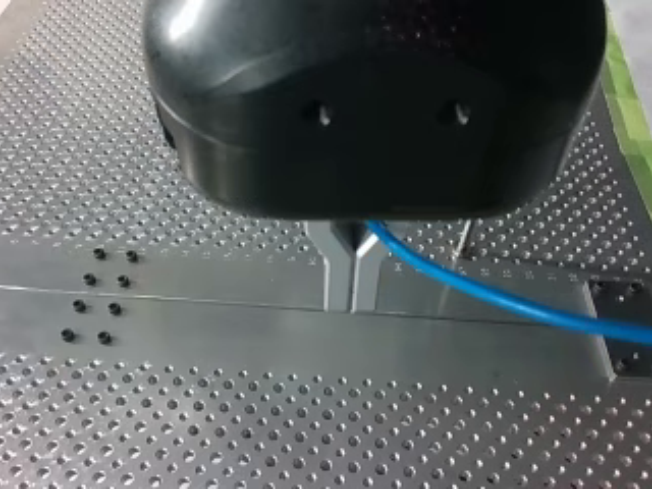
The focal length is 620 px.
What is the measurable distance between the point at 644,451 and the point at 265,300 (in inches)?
12.50

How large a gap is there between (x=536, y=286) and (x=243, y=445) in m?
0.299

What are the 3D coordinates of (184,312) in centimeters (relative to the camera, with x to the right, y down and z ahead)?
(-12.2, 5.9, 52.9)

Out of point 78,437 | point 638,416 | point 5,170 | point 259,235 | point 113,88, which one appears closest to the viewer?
point 78,437

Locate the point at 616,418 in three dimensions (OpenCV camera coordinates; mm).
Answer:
(223, 134, 481)

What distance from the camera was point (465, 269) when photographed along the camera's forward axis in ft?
1.896

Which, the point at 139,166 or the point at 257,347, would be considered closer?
the point at 257,347

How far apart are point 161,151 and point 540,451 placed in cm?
47.2

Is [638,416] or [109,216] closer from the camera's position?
[638,416]

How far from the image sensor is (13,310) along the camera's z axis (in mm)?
522

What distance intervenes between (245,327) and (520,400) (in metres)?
0.229

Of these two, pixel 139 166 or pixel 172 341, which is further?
pixel 139 166

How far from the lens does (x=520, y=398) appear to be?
0.490m

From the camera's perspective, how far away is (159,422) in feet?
1.508

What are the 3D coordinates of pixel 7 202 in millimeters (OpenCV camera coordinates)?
(-316, -41, 608)

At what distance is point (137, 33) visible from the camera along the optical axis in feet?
2.720

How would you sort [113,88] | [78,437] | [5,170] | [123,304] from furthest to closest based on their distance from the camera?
[113,88] > [5,170] > [123,304] > [78,437]

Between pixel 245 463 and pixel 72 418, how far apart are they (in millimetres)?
136

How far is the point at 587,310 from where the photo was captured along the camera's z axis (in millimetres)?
552

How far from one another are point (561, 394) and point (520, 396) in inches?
1.26

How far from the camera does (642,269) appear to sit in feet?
1.929

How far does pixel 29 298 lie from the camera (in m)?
0.531

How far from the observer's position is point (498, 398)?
0.489m
